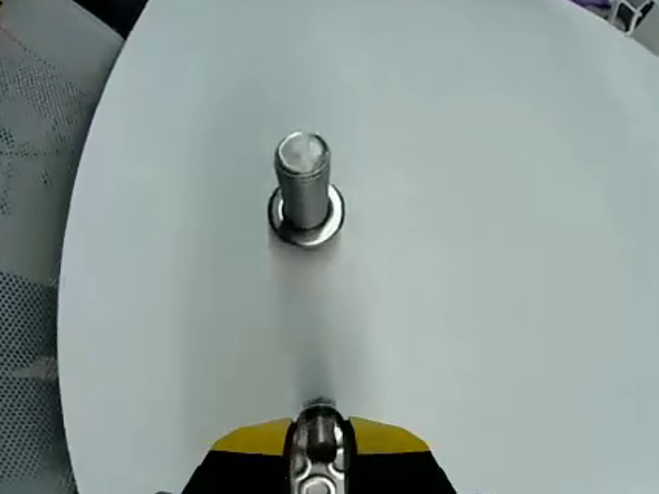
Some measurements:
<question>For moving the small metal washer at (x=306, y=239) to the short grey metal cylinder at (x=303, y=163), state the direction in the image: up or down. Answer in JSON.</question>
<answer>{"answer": "up"}</answer>
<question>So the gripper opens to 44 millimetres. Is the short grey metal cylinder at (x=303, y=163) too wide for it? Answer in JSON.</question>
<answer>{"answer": false}</answer>
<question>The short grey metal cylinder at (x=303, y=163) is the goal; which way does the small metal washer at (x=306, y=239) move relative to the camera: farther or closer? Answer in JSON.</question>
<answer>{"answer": "closer"}</answer>
